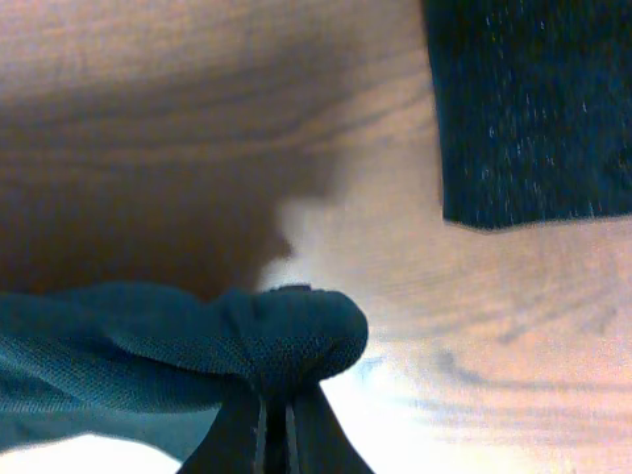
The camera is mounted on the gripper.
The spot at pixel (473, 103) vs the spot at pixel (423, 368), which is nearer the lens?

The spot at pixel (473, 103).

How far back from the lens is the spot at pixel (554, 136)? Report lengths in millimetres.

296 mm.

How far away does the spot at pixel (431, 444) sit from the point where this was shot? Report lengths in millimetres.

382 mm.

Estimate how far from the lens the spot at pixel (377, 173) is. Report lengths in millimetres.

353 mm.

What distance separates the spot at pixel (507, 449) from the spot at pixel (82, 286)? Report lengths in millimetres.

396 mm.

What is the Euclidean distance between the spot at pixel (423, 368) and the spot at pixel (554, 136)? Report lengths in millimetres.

206 mm.

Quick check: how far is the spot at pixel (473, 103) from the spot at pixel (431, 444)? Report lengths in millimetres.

284 mm.

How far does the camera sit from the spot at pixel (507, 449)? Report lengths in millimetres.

384 mm.

